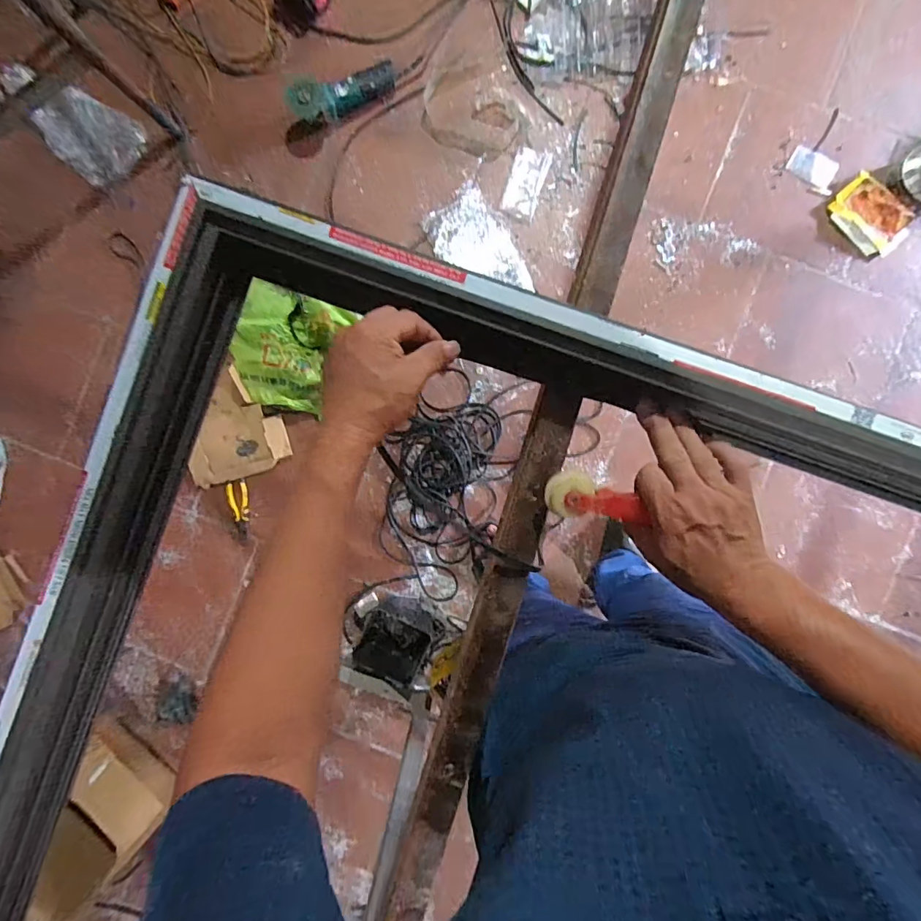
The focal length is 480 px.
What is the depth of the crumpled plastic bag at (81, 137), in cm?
132.2
